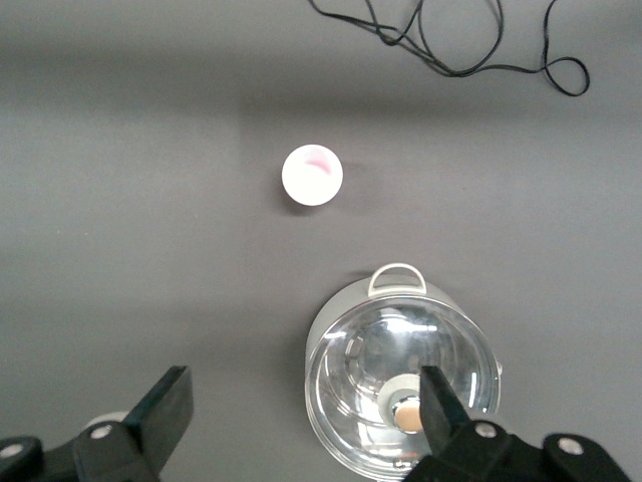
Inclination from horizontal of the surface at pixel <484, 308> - 0°
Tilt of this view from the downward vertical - 5°
